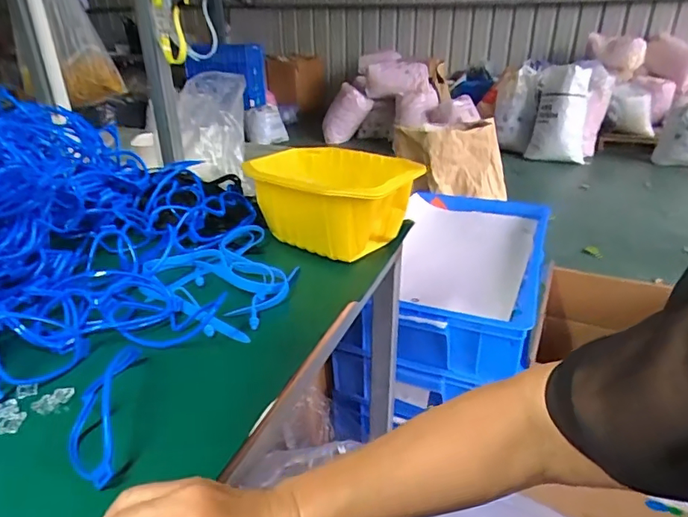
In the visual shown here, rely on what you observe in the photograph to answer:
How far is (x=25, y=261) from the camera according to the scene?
0.61 m

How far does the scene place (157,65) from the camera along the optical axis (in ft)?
2.71

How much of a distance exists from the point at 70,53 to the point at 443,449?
1014mm

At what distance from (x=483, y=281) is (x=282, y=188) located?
3.083 feet

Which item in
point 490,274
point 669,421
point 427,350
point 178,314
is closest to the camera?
point 669,421

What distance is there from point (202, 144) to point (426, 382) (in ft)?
2.08

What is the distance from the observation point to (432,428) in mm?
348

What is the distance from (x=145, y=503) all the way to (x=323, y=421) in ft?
2.58

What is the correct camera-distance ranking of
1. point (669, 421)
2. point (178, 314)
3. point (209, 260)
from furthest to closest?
point (209, 260) → point (178, 314) → point (669, 421)

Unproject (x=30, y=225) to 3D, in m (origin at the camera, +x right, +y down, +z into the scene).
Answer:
(-0.404, -0.043, 0.623)

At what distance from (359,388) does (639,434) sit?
0.86m

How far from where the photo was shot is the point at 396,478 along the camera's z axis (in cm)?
33.0

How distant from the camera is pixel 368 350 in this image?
3.308ft

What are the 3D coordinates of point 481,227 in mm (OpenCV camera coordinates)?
(402, -91, 1410)

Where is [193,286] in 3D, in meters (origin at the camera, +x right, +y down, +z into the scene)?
(-0.195, 0.036, 0.624)

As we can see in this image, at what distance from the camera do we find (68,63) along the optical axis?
0.96 metres

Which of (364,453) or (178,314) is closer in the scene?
(364,453)

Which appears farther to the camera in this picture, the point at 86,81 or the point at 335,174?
the point at 86,81

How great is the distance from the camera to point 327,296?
69.4cm

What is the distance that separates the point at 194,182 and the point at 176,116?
0.608ft

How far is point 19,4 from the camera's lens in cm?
88.2

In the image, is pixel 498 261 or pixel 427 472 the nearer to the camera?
pixel 427 472

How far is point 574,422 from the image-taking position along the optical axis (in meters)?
0.30
